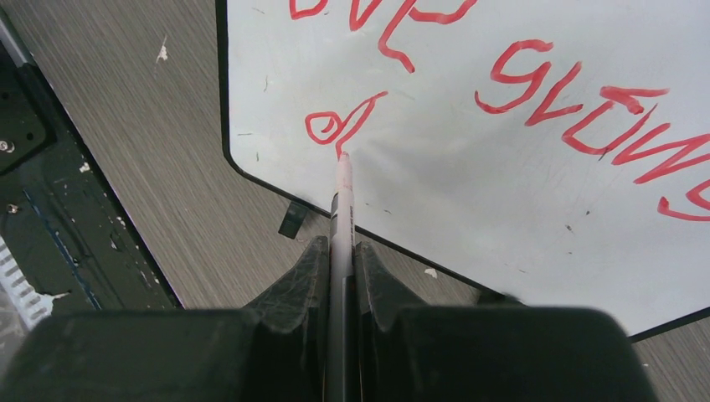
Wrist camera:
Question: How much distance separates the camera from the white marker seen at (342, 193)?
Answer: Around 16.4 cm.

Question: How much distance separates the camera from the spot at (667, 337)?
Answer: Around 26.5 cm.

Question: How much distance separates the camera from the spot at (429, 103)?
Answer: Around 16.6 cm.

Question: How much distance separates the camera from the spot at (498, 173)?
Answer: Around 17.9 cm.

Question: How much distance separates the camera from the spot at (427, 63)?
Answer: Around 15.4 cm.

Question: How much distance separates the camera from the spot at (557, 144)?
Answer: Around 15.7 cm.

